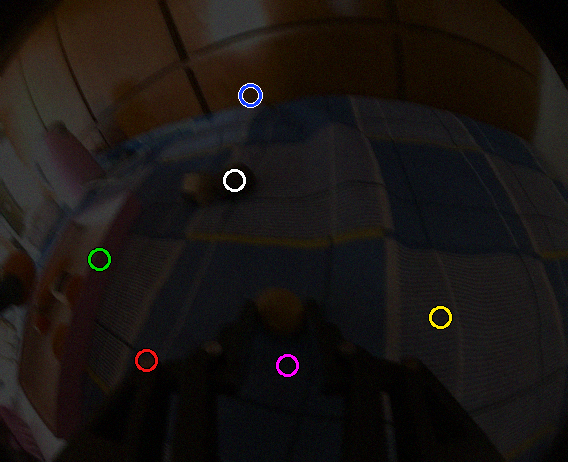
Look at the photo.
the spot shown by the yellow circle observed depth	3.6 inches
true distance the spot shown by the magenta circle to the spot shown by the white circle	6.3 inches
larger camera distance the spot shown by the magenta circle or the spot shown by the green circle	the spot shown by the green circle
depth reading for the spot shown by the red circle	2.6 inches
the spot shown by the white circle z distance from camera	7.7 inches
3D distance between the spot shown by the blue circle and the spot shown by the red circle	17.2 inches
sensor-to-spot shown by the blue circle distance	13.5 inches
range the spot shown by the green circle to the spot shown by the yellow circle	11.1 inches
